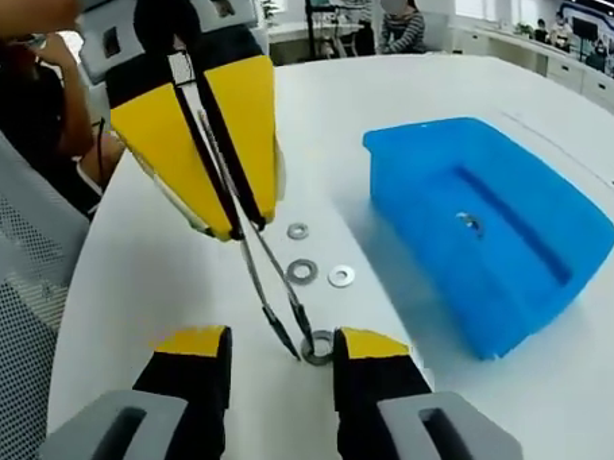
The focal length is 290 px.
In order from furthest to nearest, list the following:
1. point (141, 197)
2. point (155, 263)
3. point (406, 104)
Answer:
point (406, 104) → point (141, 197) → point (155, 263)

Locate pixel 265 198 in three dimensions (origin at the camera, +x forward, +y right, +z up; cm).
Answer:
(6.7, -1.0, 0.7)

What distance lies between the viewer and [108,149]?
1.904 feet

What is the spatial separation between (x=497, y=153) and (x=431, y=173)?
6.3cm

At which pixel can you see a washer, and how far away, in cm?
(321,347), 13.8 cm

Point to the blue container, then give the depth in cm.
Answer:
(525, 262), 15.5 cm

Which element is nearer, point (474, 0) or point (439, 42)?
point (439, 42)

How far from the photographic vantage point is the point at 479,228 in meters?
0.180

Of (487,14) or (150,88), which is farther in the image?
(487,14)

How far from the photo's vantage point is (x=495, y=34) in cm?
196.0

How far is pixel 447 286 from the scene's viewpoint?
144 millimetres

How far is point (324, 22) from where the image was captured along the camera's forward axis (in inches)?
69.60

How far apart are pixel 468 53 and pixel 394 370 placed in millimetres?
3494

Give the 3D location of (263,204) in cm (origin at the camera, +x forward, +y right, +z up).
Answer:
(6.7, -1.0, 0.6)

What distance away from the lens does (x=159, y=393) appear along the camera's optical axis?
2.54 inches

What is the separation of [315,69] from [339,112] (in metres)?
0.300

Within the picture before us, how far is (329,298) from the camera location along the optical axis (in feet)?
0.523

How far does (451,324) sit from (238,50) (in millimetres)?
161

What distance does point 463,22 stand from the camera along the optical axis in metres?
3.330
